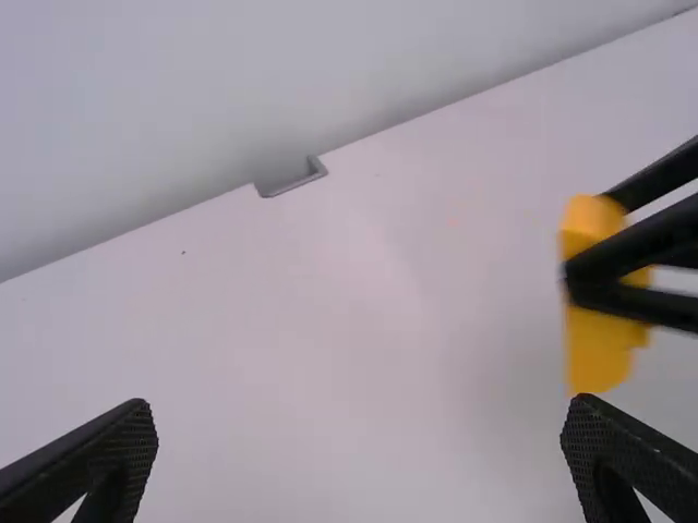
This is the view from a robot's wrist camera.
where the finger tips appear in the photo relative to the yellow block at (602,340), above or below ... below
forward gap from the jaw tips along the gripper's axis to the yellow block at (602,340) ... 4.1 centimeters
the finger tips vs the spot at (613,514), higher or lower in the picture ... higher
